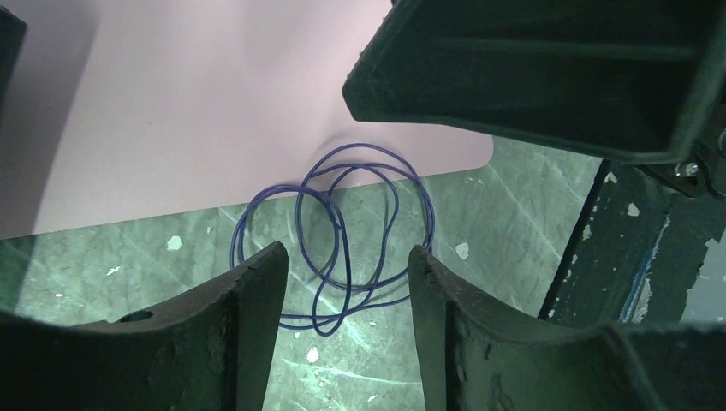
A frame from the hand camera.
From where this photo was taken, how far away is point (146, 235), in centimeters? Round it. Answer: 18 centimeters
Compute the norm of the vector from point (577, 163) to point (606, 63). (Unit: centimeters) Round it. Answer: 20 centimeters
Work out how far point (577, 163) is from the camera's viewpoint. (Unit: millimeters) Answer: 242 millimeters
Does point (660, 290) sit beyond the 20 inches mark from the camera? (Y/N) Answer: N
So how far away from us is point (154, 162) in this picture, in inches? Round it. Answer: 7 inches
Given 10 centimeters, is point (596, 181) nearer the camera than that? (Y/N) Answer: N
